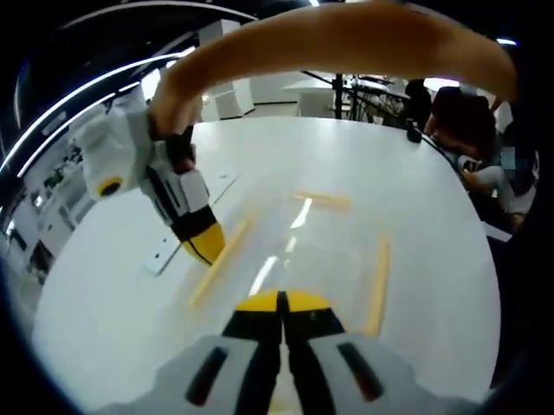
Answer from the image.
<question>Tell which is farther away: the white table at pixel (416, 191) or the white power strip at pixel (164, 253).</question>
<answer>white table</answer>
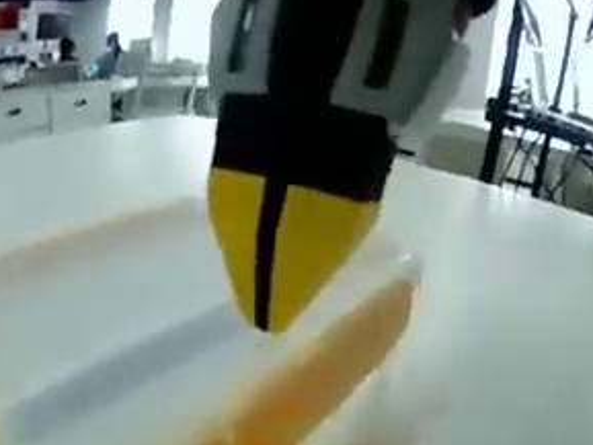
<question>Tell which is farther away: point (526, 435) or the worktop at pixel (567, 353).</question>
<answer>worktop at pixel (567, 353)</answer>
